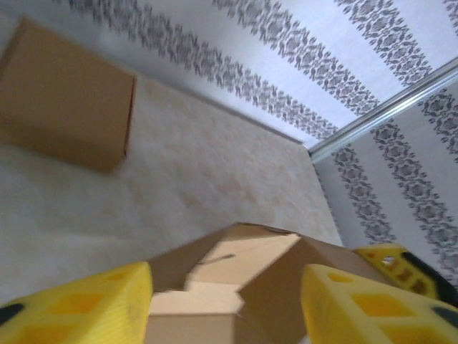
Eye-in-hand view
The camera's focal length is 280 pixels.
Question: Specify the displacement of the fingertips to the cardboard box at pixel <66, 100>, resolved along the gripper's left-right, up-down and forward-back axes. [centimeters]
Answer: 19.0cm to the left, then 0.5cm up, then 26.4cm forward

